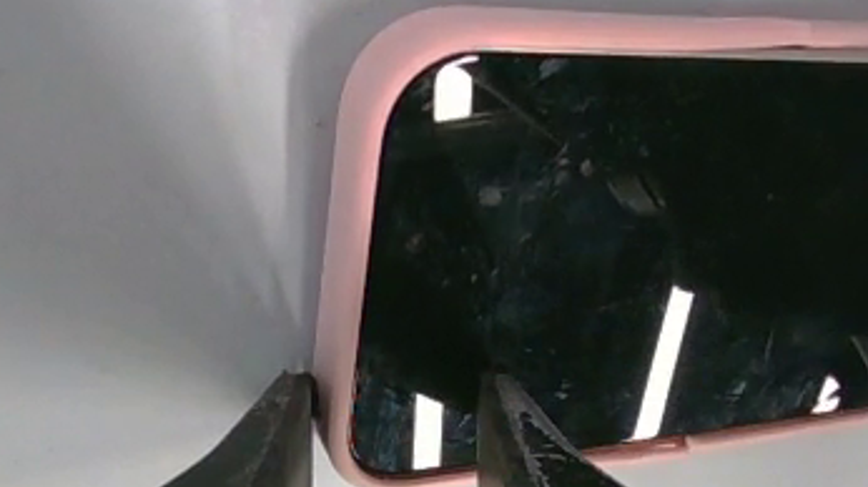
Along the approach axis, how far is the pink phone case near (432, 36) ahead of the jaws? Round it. 2 centimeters
